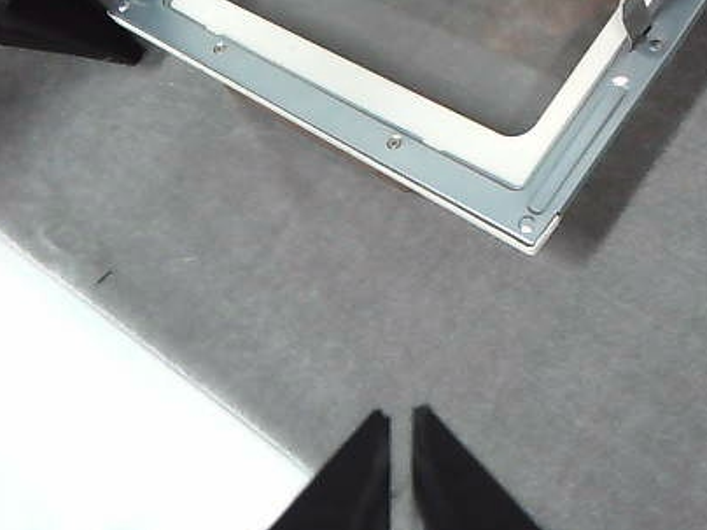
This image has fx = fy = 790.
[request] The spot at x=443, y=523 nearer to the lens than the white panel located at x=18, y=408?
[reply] Yes
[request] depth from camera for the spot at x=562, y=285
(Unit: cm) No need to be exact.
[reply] Roughly 36 cm.
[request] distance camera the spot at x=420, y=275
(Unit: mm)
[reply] That's 382 mm.
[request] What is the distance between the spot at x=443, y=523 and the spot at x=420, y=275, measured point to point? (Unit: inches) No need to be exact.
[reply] 12 in
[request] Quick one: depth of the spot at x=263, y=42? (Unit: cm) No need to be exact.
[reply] Around 42 cm.
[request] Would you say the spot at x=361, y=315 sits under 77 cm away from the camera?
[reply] Yes
